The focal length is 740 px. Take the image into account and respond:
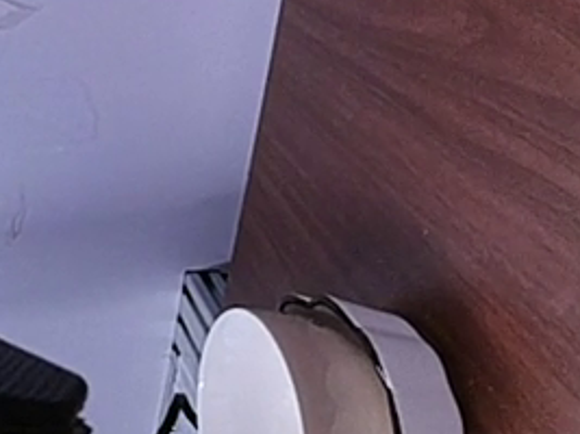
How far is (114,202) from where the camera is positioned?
1.729 feet

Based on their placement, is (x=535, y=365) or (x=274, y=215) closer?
(x=535, y=365)

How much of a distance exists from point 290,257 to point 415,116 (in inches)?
5.52

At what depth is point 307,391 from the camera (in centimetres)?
27.5

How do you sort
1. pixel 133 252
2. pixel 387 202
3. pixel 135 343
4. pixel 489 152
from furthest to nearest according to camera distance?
pixel 135 343 → pixel 133 252 → pixel 387 202 → pixel 489 152

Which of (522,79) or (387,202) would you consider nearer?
(522,79)

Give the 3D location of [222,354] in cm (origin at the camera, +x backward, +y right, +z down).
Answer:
(-34.1, -3.1, 6.5)

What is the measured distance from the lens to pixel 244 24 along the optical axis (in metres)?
0.487

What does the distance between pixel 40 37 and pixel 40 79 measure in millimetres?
29

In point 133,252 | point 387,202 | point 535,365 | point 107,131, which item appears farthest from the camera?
point 133,252

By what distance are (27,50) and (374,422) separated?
1.051 feet

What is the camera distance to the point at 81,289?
0.553m

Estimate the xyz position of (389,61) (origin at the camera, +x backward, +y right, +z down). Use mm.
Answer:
(-341, 48, -73)

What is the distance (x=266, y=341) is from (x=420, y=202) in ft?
0.304

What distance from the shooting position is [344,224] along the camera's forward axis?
0.382 meters

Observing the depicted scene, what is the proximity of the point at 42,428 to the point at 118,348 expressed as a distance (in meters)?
0.528

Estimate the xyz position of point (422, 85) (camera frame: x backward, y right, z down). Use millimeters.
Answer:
(-322, 59, -58)

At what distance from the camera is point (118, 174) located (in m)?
0.516

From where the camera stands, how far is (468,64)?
0.294 m

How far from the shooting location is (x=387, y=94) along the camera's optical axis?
0.346 metres

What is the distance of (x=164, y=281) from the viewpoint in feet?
1.900

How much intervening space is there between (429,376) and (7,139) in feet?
1.072

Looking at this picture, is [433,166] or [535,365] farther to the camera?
[433,166]
